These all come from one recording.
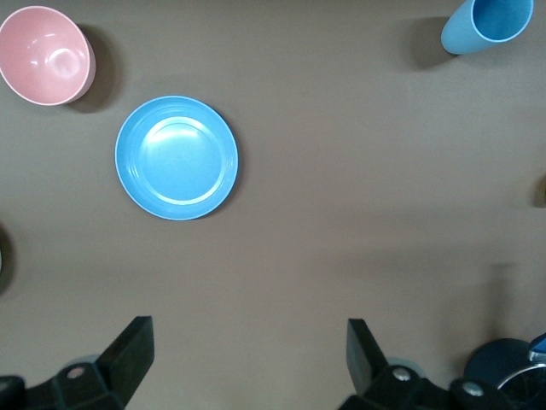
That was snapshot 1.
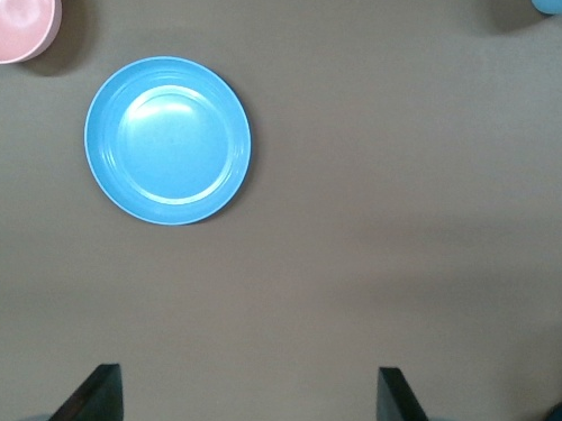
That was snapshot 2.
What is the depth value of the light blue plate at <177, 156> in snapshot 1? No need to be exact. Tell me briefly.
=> Its depth is about 546 millimeters.
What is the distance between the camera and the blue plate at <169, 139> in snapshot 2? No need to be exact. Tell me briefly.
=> 536 millimeters, roughly.
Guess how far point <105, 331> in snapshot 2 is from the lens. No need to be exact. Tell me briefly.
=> 585 millimeters from the camera.
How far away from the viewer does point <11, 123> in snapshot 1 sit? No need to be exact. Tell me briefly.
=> About 542 millimeters.
